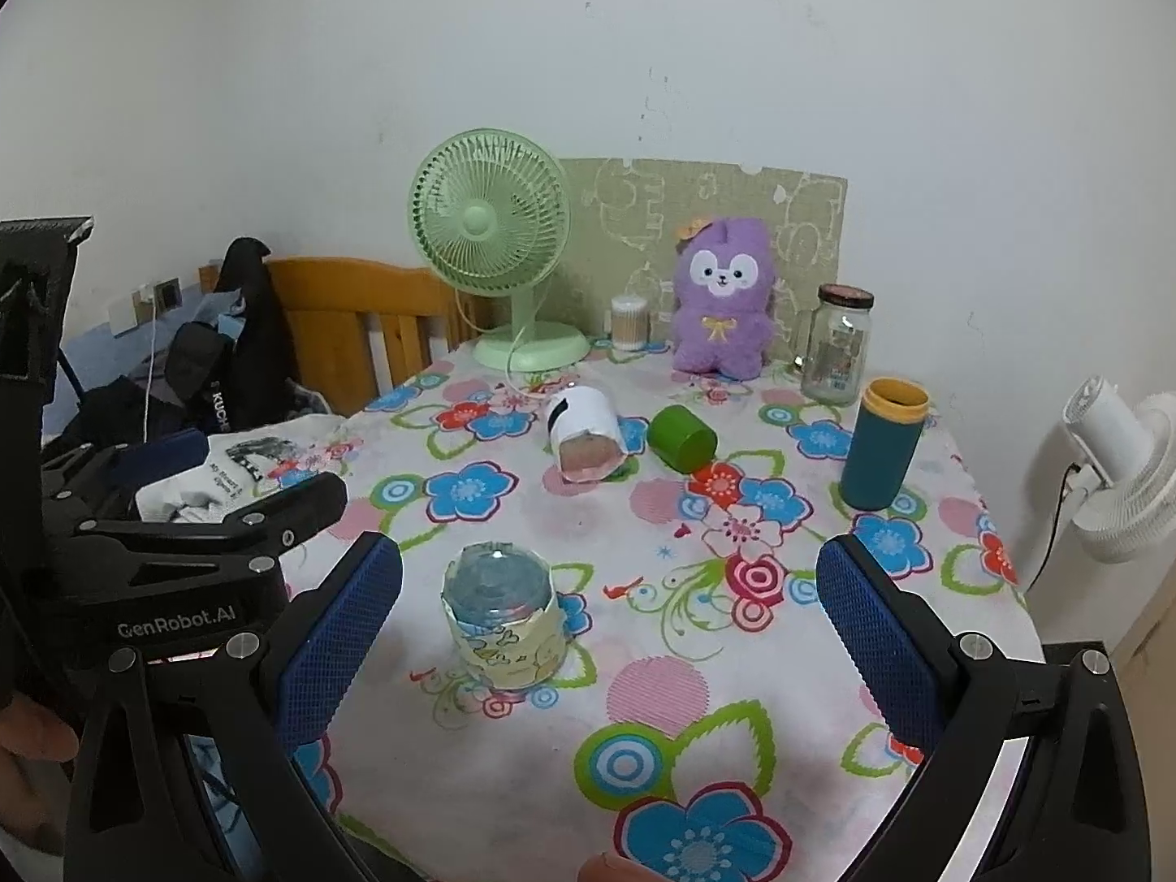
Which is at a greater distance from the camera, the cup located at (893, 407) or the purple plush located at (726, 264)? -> The purple plush
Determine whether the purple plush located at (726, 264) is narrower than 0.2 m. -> Yes
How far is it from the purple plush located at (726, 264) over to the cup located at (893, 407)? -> Around 0.347 m
